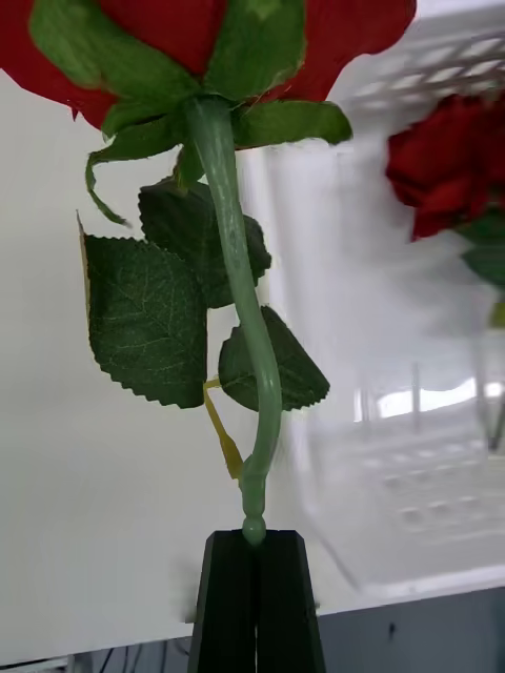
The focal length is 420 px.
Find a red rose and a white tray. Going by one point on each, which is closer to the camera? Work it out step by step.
Red rose: at (441, 166), depth ≈ 25.3 cm
White tray: at (399, 473), depth ≈ 38.6 cm
Comparison: 25.3 < 38.6
Closer to the camera: red rose
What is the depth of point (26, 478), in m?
0.39
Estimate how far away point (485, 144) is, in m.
0.24
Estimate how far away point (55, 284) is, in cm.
33.0
